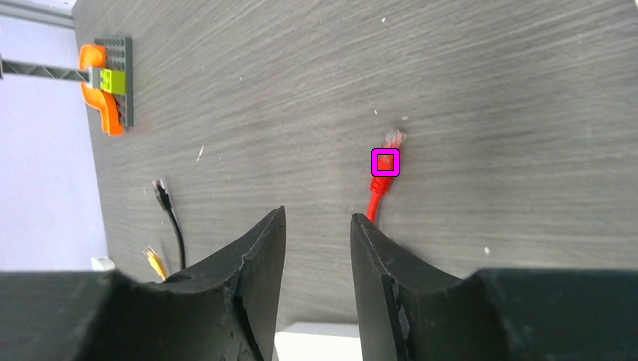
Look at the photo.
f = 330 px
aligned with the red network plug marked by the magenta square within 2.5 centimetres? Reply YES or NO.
NO
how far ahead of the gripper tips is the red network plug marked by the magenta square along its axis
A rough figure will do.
6 centimetres
